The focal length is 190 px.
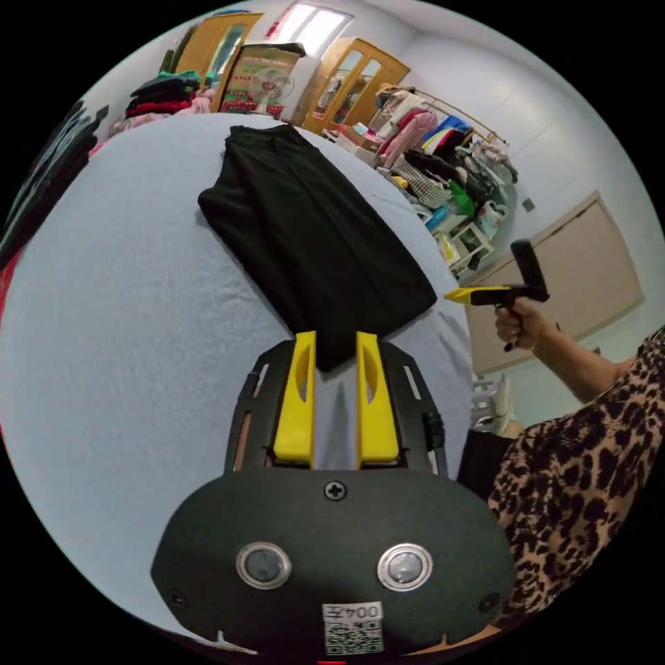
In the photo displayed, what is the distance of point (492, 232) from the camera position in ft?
4.001

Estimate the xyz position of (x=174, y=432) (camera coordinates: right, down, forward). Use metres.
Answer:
(-0.130, 0.075, 0.113)

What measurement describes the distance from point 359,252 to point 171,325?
0.812 feet

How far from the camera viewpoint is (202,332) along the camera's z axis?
0.498ft

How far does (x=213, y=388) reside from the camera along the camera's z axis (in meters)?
0.142

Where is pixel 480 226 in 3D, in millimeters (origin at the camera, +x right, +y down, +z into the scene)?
(1238, -974, 1238)

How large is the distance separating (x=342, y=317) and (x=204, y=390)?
151mm

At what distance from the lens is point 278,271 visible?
197 mm

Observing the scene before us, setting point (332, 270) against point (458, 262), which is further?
point (458, 262)

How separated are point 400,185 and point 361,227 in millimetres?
1296

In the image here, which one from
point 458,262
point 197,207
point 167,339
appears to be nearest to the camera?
point 167,339

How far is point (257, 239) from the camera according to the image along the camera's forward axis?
20.1 cm

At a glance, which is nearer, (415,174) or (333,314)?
(333,314)

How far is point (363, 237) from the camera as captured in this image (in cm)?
28.2

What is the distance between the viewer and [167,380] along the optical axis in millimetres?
124

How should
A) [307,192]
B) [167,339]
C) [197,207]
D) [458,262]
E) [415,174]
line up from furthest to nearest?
[458,262], [415,174], [307,192], [197,207], [167,339]

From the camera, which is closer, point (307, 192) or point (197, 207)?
point (197, 207)

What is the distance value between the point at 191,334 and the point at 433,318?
35.3 centimetres

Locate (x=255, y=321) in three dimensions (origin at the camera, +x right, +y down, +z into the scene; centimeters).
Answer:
(-7.9, -1.8, 17.9)

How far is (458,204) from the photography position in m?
1.165

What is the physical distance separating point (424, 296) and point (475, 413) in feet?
4.909

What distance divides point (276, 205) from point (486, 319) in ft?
7.089

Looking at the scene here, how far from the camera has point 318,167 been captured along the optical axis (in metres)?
0.325
